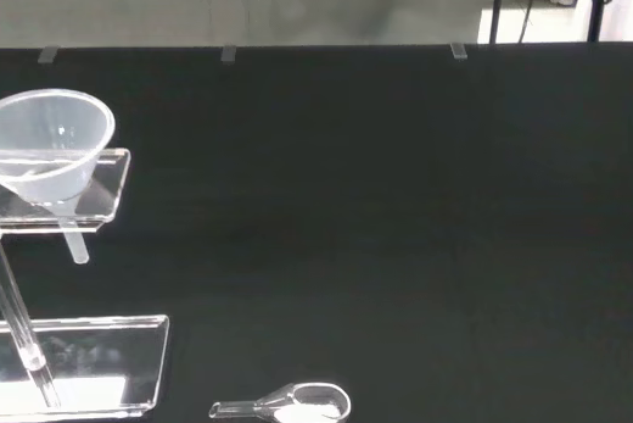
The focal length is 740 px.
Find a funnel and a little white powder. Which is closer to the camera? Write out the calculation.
Funnel: pixel (39, 148), depth ≈ 48.8 cm
Little white powder: pixel (307, 412), depth ≈ 56.7 cm
Depths: 48.8 < 56.7
Answer: funnel
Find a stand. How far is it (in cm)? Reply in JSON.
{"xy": [45, 367], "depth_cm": 59.5}
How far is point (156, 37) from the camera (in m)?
1.356
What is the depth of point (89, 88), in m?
0.913
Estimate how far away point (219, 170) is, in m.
0.800
